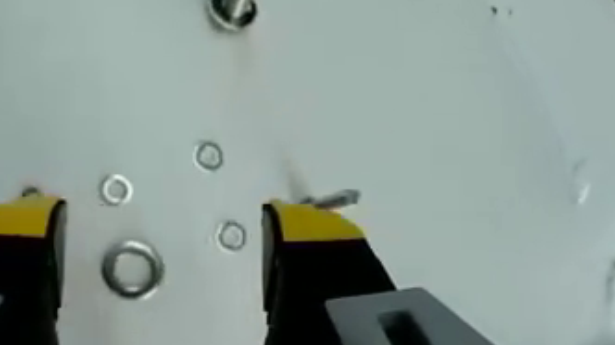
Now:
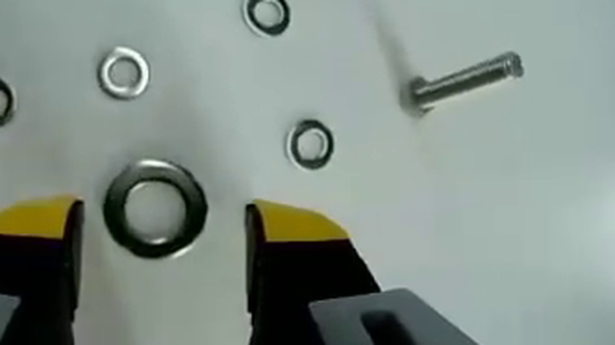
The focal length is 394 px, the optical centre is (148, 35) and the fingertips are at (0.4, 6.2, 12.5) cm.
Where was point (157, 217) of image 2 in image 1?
[134, 274]
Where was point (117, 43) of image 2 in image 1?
[112, 172]
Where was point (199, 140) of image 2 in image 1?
[161, 231]
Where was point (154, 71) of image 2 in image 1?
[135, 189]
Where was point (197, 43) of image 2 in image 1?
[162, 173]
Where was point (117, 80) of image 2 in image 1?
[112, 194]
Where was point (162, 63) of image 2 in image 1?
[138, 185]
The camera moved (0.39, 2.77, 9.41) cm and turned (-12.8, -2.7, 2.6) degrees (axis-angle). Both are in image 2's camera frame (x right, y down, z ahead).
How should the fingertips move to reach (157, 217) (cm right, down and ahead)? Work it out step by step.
In image 1: (134, 274)
Lens distortion: too large to triangulate
Depth ≈ 12.7 cm
Right of the camera ≈ 0.3 cm
Down from the camera ≈ 6.3 cm
Offset = (right, down, depth) − fingertips = (0.3, 6.3, 12.7) − (0.4, 6.2, 12.5) = (-0.1, 0.1, 0.2) cm
Between the fingers? yes
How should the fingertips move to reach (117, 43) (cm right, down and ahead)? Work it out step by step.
In image 1: (112, 172)
Lens distortion: too large to triangulate
Depth ≈ 14.7 cm
Right of the camera = (x − centre x) × depth ÷ focal length = (117 − 148) × 14.7 ÷ 394 = -1.2 cm
Down from the camera = (y − centre y) × depth ÷ focal length = (43 − 35) × 14.7 ÷ 394 = 0.3 cm
Offset = (right, down, depth) − fingertips = (-1.2, 0.3, 14.7) − (0.4, 6.2, 12.5) = (-1.6, -5.9, 2.2) cm
Between the fingers? no
